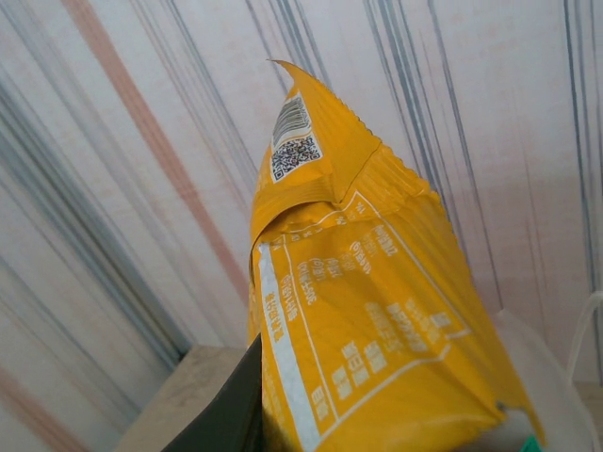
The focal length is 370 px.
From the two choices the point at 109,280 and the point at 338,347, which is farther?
the point at 109,280

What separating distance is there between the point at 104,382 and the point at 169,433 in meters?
0.186

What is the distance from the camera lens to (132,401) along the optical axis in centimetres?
76.6

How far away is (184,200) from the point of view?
575 millimetres

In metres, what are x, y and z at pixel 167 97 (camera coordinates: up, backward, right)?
(0.162, -0.475, -0.170)

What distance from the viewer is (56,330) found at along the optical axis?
2.190ft

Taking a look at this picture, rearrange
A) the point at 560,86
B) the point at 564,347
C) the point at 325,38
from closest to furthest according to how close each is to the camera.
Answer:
1. the point at 560,86
2. the point at 325,38
3. the point at 564,347

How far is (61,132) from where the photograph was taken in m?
0.606

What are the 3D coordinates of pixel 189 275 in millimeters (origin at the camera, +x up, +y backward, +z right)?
(-96, -687, -203)

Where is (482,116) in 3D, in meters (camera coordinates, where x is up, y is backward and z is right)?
(0.097, -0.334, 0.166)

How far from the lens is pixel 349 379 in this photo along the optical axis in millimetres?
60

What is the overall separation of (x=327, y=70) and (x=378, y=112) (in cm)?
6.6

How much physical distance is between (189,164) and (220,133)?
82 mm

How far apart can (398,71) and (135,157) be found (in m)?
0.411

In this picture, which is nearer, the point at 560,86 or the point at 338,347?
the point at 338,347

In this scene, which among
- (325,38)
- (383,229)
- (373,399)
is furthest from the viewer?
(325,38)

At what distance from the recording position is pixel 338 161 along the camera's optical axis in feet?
0.308

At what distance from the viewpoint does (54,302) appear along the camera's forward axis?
2.197 ft

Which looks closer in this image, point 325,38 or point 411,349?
point 411,349

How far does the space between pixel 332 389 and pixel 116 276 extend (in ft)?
2.602

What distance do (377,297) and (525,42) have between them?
31.7cm

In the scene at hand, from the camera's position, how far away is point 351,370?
0.061m

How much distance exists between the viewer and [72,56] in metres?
0.502
